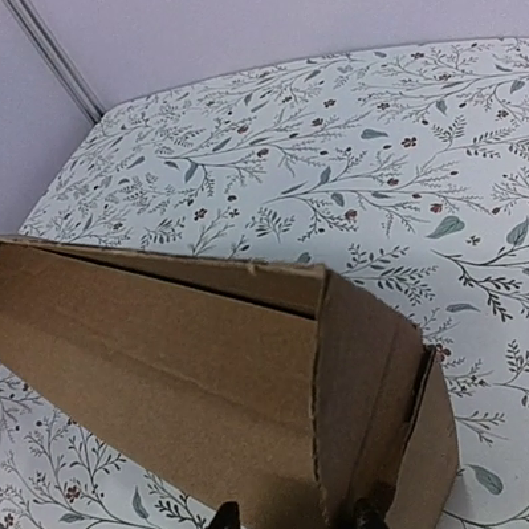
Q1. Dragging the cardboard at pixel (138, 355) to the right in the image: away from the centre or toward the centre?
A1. Toward the centre.

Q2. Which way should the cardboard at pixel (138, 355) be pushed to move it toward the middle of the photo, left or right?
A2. Right.

